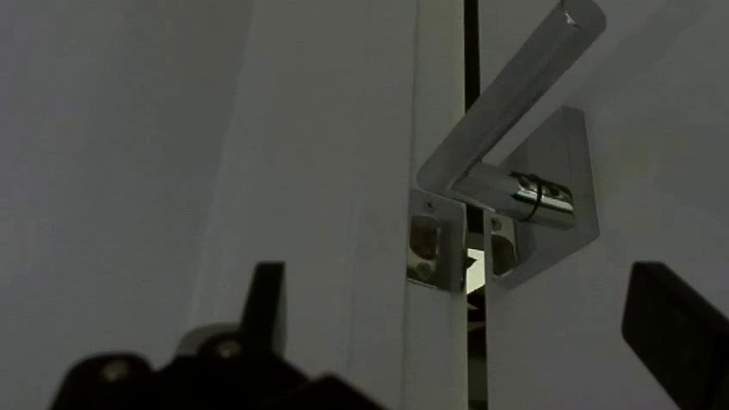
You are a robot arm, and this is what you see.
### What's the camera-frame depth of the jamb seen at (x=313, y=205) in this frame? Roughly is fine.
33cm

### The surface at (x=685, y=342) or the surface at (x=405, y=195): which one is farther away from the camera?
the surface at (x=405, y=195)

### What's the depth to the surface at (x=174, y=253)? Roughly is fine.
30cm

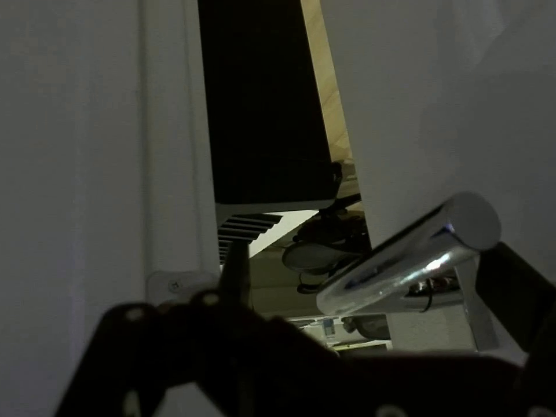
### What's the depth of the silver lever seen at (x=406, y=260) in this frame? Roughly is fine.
14cm

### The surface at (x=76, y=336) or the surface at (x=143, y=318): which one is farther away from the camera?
the surface at (x=76, y=336)

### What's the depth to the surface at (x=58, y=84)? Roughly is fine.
24cm

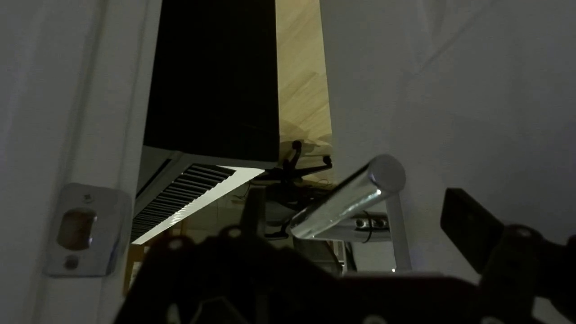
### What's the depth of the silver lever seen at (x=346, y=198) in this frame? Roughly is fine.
17cm

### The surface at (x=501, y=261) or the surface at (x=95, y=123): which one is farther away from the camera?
the surface at (x=95, y=123)

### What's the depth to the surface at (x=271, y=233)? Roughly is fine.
292cm

